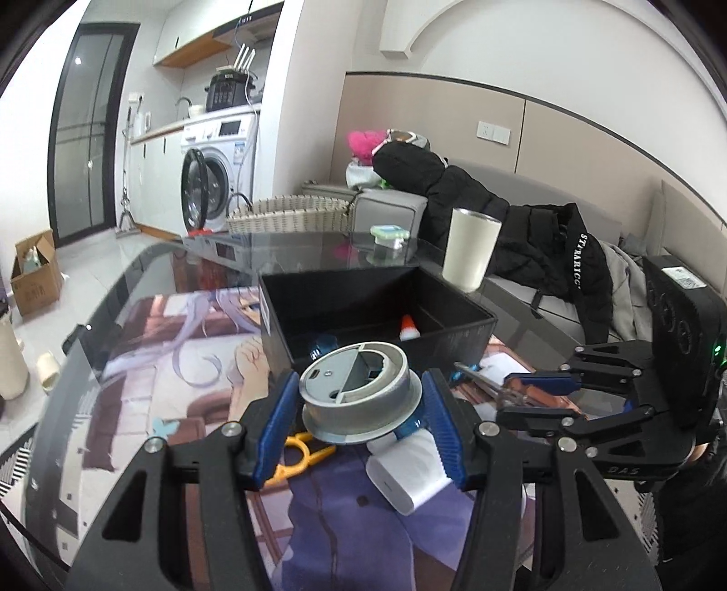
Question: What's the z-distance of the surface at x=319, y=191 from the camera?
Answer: ~1.210 m

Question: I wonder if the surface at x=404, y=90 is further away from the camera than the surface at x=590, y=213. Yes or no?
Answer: yes

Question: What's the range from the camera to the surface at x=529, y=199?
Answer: ~1.133 m

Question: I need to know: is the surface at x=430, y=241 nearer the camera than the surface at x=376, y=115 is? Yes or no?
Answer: yes

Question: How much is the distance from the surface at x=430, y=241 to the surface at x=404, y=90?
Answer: ~1.031 m

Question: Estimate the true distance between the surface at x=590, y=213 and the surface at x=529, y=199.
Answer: ~0.359 m

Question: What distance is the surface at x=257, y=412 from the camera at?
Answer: ~0.088 m

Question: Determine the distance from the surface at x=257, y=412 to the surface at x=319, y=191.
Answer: ~1.261 m

